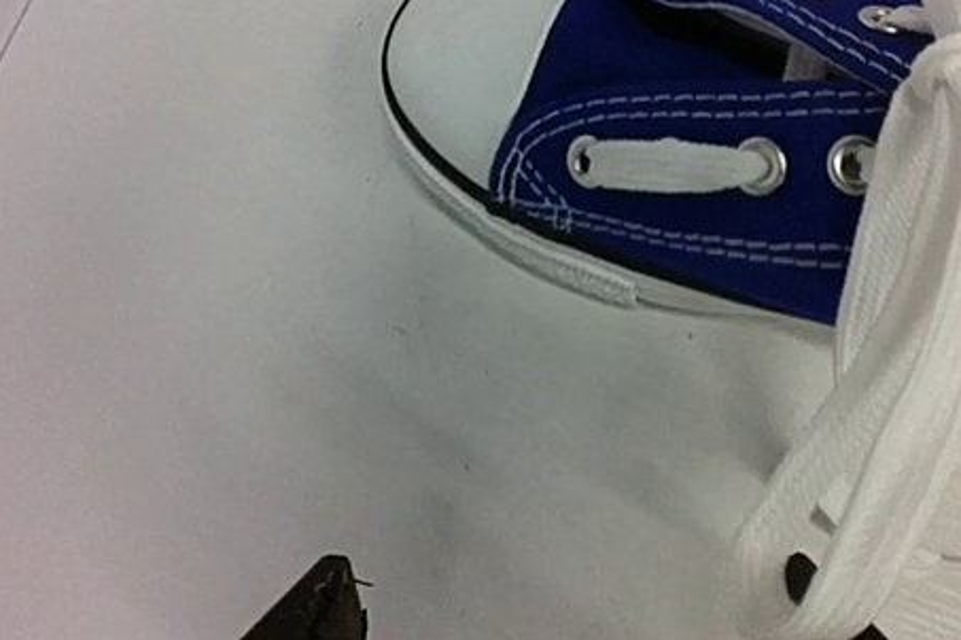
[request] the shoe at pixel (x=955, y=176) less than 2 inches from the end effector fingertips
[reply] No.
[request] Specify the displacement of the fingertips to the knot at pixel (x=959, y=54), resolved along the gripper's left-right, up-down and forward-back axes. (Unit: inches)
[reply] 2.2 right, then 2.7 up, then 1.2 forward
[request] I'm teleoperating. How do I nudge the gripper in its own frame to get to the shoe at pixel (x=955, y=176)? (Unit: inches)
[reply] 1.9 right, then 2.3 up, then 0.5 forward
